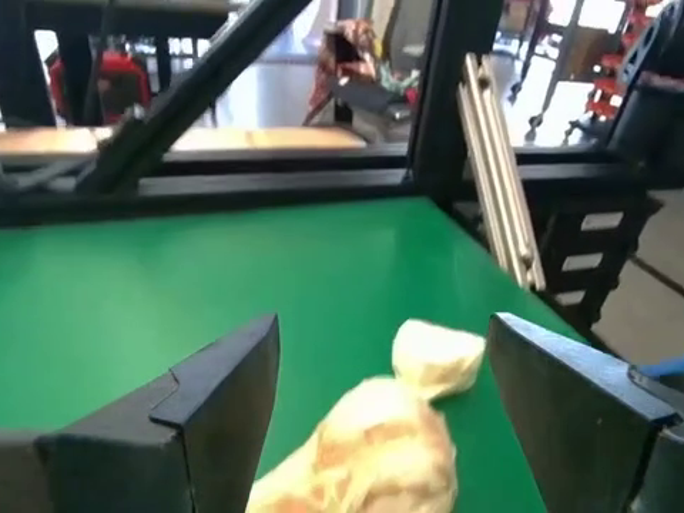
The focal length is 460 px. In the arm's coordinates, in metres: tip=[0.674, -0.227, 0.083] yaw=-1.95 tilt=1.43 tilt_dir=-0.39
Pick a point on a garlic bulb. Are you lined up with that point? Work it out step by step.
Garlic bulb: pixel (369, 426)
Going straight down, the gripper lands at: (374, 421)
Offset right in the picture ≈ -0.001 m
Offset up in the picture ≈ 0.000 m
Picture right, in the arm's axes = (cos(yaw), sin(yaw)) = (cos(-1.95), sin(-1.95)) = (-0.370, -0.929)
Picture up, in the arm's axes = (-sin(yaw), cos(yaw)) = (0.929, -0.370)
Move = offset right * picture right + offset up * picture up = -0.001 * (-0.370, -0.929) + 0.000 * (0.929, -0.370) = (0.000, 0.001) m
Goal = tip + move = (0.674, -0.227) + (0.000, 0.001) = (0.674, -0.226) m
Length of the move = sqrt(0.000^2 + 0.001^2) = 0.001 m
Lined up (within 0.02 m)? 0.001 < 0.02, so yes
